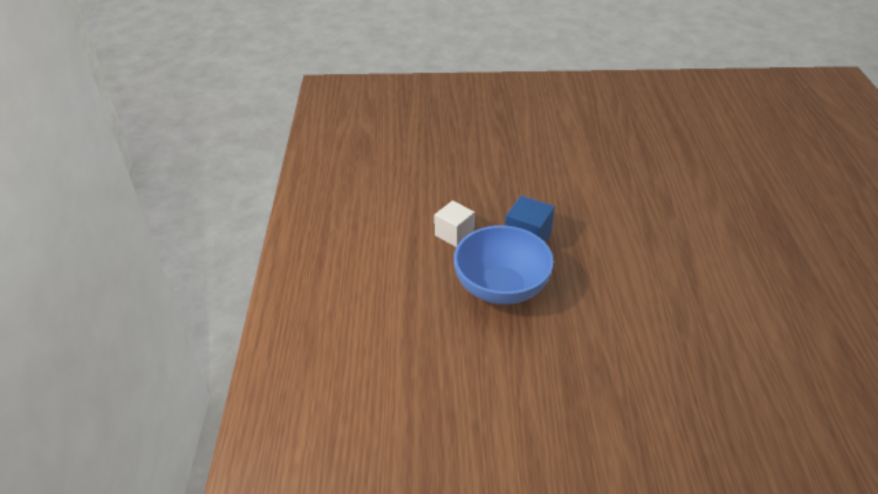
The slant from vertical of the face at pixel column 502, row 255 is 52 degrees.
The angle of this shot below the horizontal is 42 degrees.
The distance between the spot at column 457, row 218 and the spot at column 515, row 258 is 67 mm.
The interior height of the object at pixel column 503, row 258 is 31 mm.
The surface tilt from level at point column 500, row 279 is 0 degrees.
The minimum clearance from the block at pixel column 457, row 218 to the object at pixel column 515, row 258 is 22 mm.
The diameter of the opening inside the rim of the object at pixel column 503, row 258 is 83 mm.
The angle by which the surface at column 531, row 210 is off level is 0 degrees.
